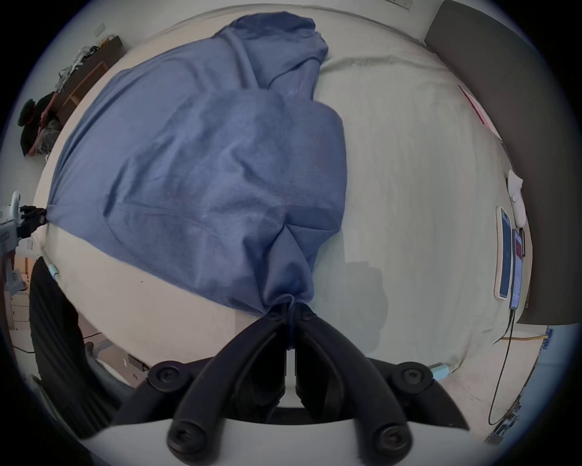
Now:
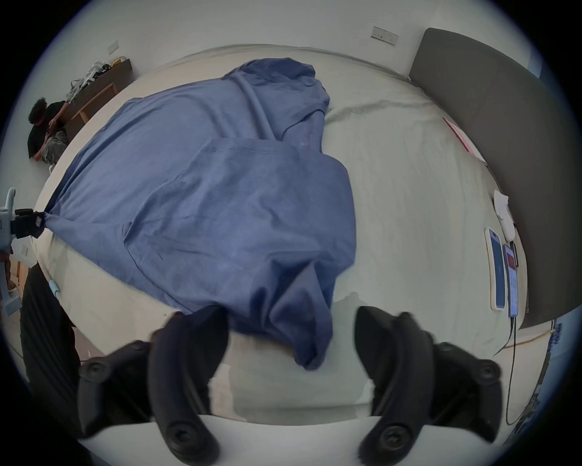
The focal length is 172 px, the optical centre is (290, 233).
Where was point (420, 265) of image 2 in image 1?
[423, 236]
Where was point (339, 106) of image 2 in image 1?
[339, 56]
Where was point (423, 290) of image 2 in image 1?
[423, 266]
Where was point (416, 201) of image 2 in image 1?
[424, 162]
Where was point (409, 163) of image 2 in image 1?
[418, 121]
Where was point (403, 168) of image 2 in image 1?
[409, 124]
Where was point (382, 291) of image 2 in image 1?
[375, 262]
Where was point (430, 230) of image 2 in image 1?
[438, 197]
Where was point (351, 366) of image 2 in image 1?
hidden
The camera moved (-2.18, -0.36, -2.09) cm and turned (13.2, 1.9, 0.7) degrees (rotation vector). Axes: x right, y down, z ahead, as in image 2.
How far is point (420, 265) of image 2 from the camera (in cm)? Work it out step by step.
Same point in image 1: (423, 236)
Lens distortion: too large to triangulate
Depth: about 14.9 cm
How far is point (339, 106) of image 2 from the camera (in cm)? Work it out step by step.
Same point in image 1: (339, 56)
Lens distortion: too large to triangulate
Depth: about 26.2 cm
